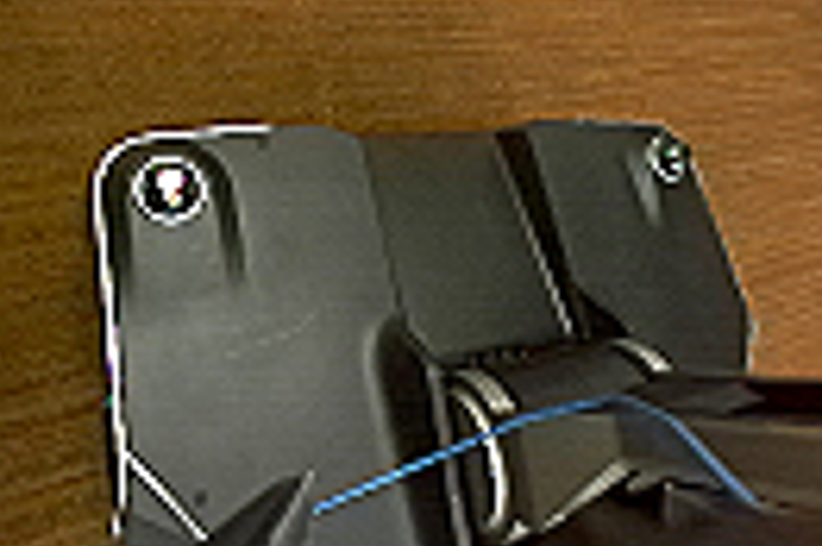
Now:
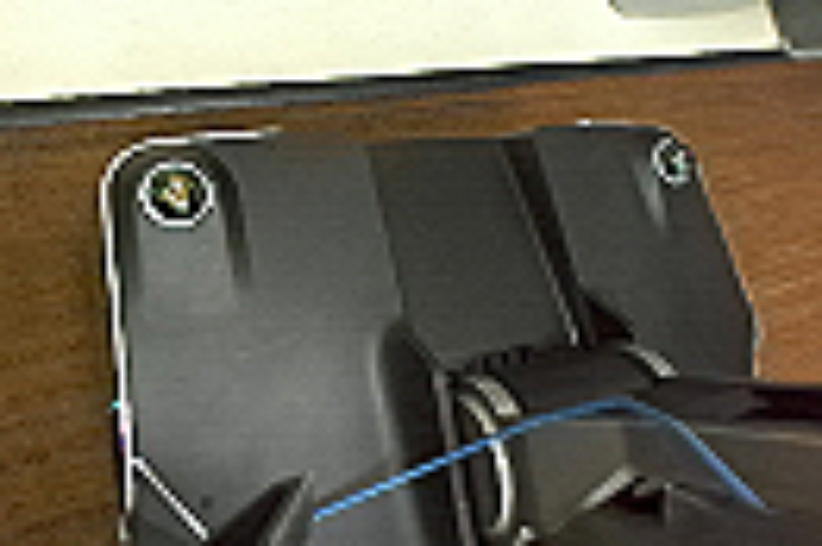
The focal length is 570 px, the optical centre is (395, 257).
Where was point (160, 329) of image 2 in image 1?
[153, 325]
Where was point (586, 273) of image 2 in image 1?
[580, 269]
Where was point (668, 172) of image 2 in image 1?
[662, 166]
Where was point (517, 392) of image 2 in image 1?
[510, 386]
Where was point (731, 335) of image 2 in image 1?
[723, 330]
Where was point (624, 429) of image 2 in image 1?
[618, 424]
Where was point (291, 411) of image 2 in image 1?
[286, 406]
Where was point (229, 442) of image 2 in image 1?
[223, 438]
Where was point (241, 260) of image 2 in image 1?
[235, 256]
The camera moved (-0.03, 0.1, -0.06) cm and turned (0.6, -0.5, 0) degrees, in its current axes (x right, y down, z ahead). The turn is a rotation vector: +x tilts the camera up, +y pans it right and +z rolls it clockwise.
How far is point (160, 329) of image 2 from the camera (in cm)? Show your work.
Same point in image 1: (153, 325)
Lens distortion: small
Corrected for the turn = (153, 325) rotated by (-0.6, 0.5, 0) degrees = (159, 331)
Shift in y = 331 - 329 = 2 px, too small to triangulate
Estimated depth ~ 42.3 cm
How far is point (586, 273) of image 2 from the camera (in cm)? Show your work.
Same point in image 1: (580, 269)
Lens distortion: small
Corrected for the turn = (580, 269) rotated by (-0.6, 0.5, 0) degrees = (586, 275)
Shift in y = 275 - 273 = 2 px, too small to triangulate
Estimated depth ~ 56.7 cm
